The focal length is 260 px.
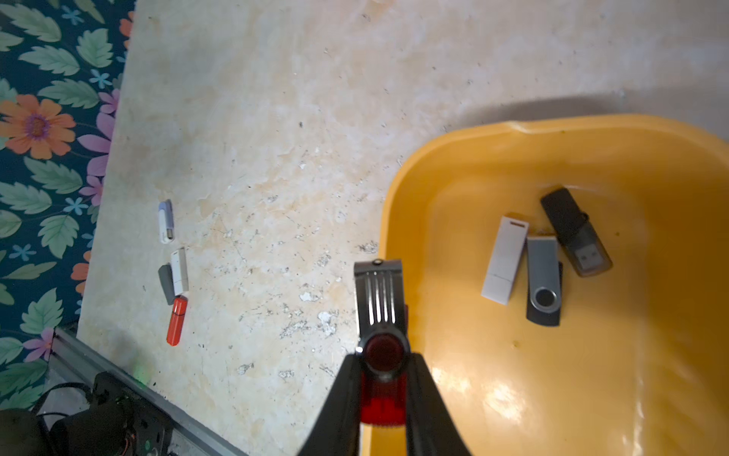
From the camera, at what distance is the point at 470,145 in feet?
0.50

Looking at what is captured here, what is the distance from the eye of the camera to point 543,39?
19.5 centimetres

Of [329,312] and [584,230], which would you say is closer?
[584,230]

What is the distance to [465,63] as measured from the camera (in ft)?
0.71

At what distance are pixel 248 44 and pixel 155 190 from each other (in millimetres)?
255

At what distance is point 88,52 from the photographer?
0.48 metres

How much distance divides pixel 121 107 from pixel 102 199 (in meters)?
0.17

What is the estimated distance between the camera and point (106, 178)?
1.590 ft

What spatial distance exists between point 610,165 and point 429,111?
132mm

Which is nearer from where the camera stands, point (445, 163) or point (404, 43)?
point (445, 163)

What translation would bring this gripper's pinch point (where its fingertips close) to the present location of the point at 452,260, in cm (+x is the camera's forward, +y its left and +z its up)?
(10.6, -5.9, 2.4)

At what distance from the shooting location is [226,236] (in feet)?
1.04

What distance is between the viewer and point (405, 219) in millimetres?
179

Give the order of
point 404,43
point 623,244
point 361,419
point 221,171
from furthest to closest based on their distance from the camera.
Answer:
point 221,171 → point 404,43 → point 623,244 → point 361,419

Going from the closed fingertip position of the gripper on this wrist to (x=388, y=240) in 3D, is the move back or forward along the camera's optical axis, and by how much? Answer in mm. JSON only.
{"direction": "forward", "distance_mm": 66}

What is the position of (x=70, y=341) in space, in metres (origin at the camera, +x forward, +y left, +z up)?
(0.463, 0.544, -0.198)

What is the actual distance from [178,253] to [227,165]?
13.3 centimetres

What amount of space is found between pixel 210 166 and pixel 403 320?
1.185ft

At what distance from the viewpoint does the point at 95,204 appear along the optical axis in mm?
497

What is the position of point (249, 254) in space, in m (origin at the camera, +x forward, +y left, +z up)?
(0.299, 0.142, -0.032)

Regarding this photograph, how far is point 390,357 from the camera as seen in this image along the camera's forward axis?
0.08m

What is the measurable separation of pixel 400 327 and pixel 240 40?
421 mm

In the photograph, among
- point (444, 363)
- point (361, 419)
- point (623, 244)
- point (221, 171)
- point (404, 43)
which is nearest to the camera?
point (361, 419)

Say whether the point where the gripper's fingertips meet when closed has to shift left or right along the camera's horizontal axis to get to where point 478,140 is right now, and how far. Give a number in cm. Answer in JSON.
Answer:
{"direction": "right", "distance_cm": 5.7}

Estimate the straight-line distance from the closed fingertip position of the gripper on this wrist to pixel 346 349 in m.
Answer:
0.15

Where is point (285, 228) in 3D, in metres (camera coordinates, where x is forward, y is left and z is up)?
(0.280, 0.093, -0.005)
